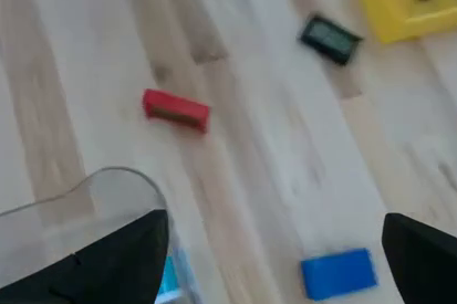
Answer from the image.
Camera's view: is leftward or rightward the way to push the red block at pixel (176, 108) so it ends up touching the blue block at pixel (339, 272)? Rightward.
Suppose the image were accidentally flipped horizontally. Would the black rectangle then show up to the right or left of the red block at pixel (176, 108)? Left.
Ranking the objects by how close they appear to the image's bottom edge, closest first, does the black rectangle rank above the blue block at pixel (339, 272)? No.
